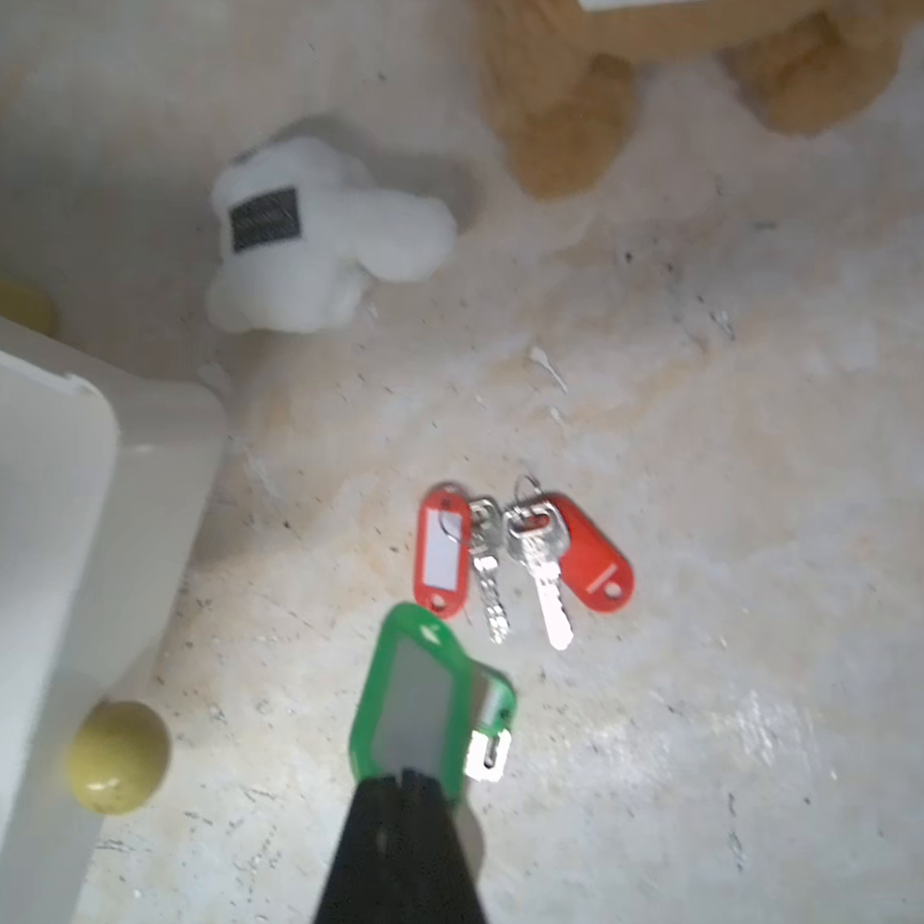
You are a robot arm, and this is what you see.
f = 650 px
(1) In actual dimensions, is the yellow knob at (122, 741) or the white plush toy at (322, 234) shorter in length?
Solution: The yellow knob
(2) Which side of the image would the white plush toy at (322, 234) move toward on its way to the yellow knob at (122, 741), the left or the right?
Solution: Left
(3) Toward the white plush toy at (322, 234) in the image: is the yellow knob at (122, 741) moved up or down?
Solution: Up
